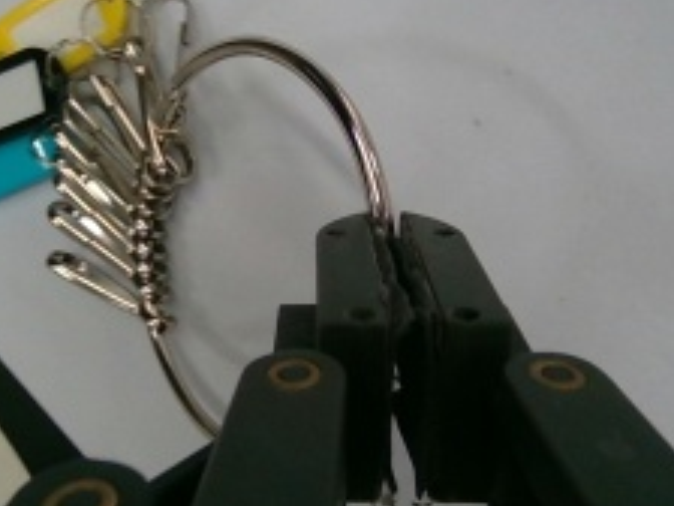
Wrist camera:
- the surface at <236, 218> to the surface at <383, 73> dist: 5.2 cm
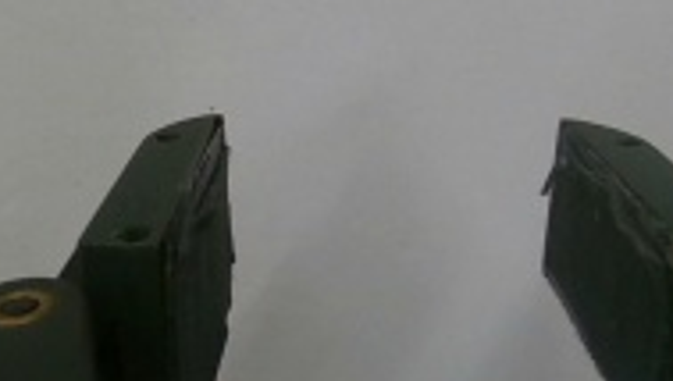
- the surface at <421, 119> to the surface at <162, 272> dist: 9.1 cm
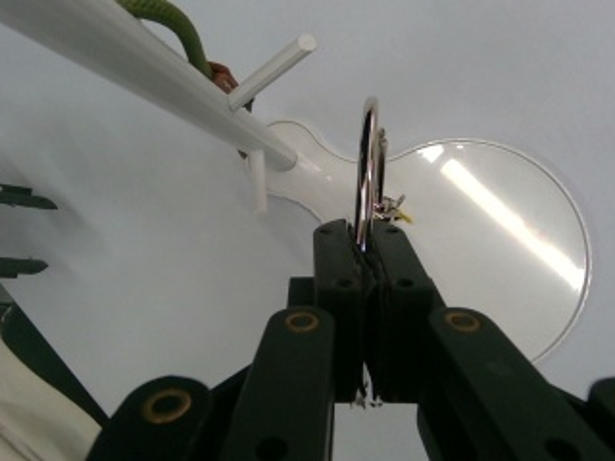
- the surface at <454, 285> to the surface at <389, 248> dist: 21.6 cm
